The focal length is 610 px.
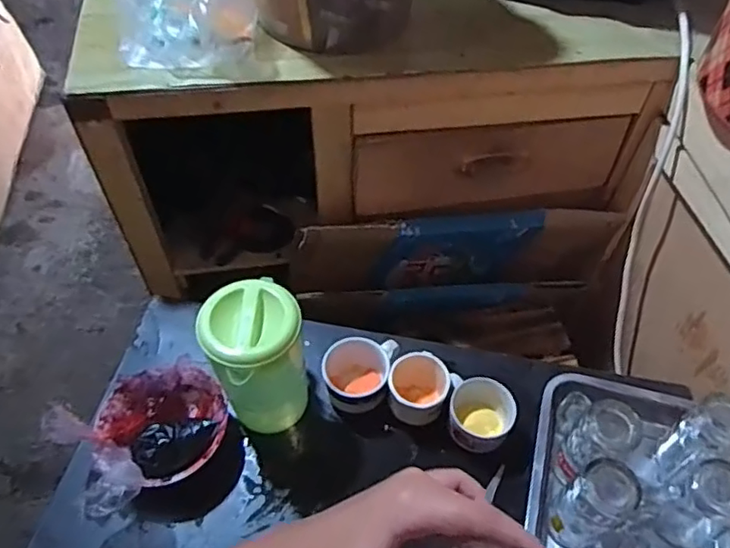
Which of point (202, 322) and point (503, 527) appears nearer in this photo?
point (503, 527)

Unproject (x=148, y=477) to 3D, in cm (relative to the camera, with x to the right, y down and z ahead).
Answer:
(-25.0, 23.9, 71.3)

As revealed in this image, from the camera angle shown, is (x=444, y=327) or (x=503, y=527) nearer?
(x=503, y=527)

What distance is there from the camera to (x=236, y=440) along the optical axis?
78.3cm

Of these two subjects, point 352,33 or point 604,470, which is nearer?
point 604,470

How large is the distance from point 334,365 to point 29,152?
199.1cm

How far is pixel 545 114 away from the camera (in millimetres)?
866

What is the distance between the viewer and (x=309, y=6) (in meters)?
0.753

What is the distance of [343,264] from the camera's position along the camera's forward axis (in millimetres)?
950

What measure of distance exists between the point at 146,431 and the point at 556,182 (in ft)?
2.285

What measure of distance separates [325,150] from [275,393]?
34.3 cm

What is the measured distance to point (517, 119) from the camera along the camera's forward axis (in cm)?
86.5

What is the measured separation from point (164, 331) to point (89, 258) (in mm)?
1253

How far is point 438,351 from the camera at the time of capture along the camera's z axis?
86.6 cm

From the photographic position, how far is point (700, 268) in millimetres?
909

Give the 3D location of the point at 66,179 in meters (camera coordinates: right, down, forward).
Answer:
(-1.038, -0.325, 2.212)

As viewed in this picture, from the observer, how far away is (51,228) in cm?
215.1

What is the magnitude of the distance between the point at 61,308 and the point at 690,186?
1.773m

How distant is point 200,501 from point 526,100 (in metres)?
0.683

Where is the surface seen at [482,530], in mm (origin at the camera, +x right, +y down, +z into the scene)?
(58, 127, 289)

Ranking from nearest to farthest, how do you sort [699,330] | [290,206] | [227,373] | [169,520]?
[227,373] → [169,520] → [699,330] → [290,206]

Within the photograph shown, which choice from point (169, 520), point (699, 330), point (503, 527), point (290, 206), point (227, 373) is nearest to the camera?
point (503, 527)

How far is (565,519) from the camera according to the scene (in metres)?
0.715
